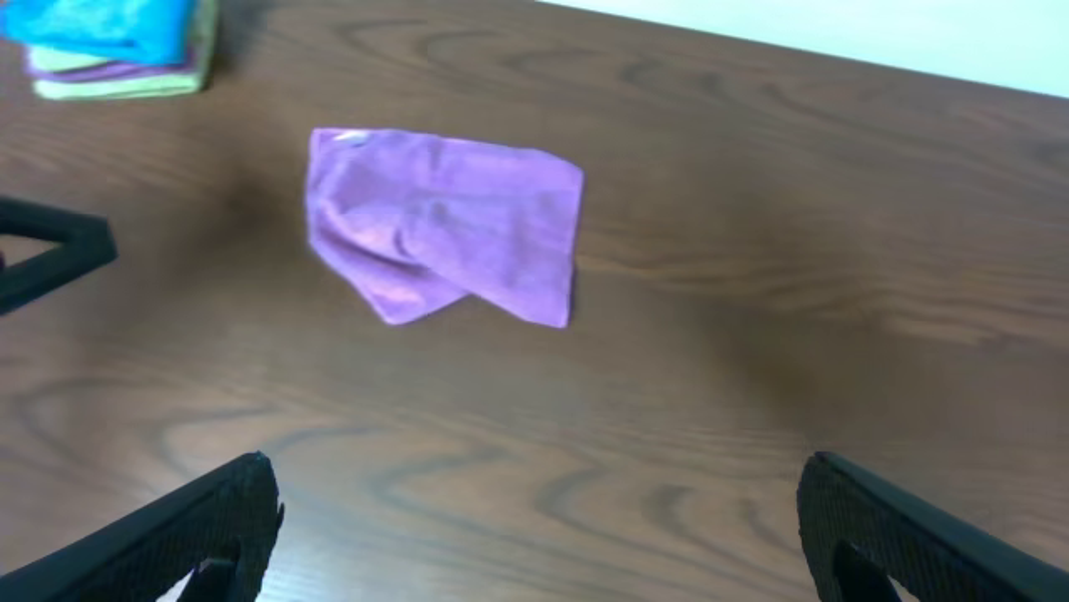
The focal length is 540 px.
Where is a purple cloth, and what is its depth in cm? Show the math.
Location: (443, 214)
Endpoints: (308, 218), (574, 245)
Apparent size = sqrt((574 - 308)**2 + (245 - 218)**2) = 267 px
Physical size ~ 25.0 cm
Distance = focal length * physical size / apparent size = 540 * 25.0 / 267 = 50.6 cm
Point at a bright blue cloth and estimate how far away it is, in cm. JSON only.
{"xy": [124, 30], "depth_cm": 48.5}
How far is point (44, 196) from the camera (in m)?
0.52
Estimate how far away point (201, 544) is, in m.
0.08
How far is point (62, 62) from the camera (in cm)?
50.8
